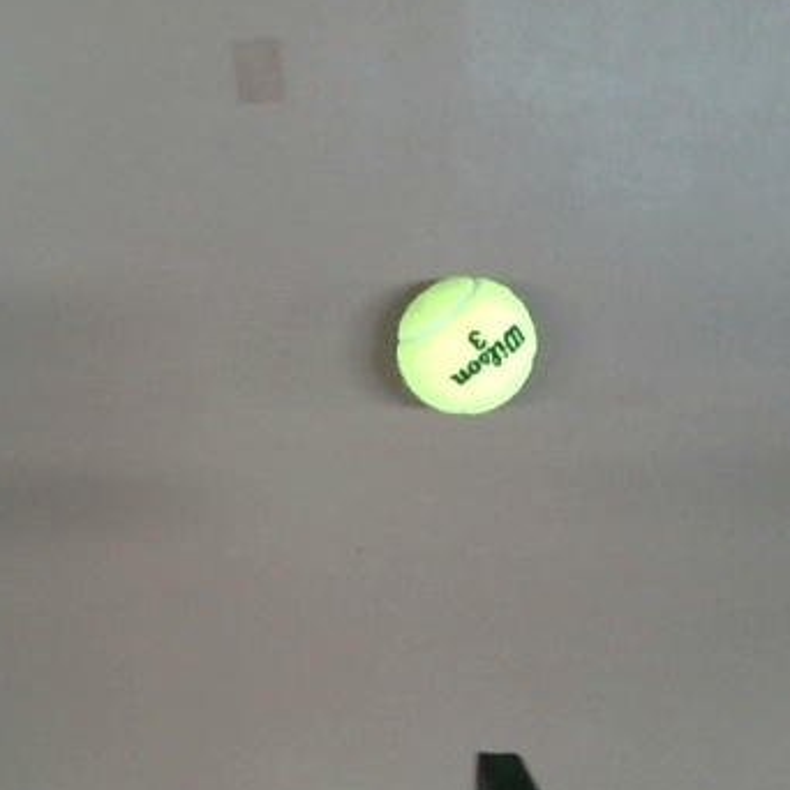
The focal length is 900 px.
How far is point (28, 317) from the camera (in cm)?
47.3
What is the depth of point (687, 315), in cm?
48.0
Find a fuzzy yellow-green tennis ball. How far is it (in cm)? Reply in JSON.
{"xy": [465, 338], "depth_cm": 42.2}
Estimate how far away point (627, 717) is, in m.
0.55
